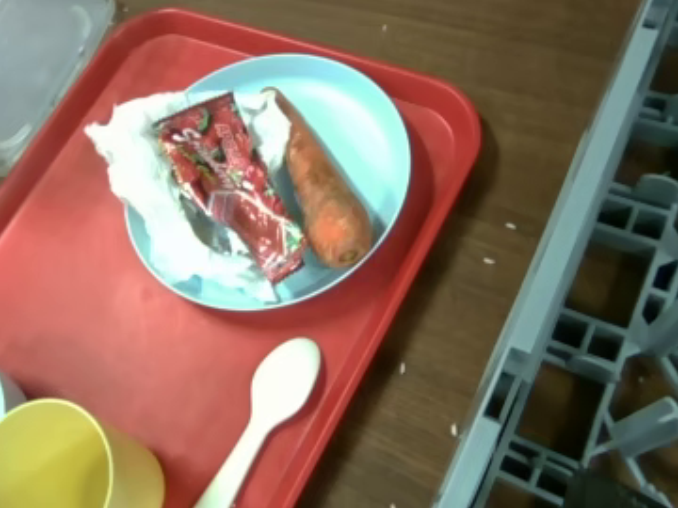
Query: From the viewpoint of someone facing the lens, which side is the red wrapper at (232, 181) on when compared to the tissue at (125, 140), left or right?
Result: left
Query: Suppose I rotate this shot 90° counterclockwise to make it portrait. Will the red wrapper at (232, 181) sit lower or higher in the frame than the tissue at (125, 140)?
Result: higher
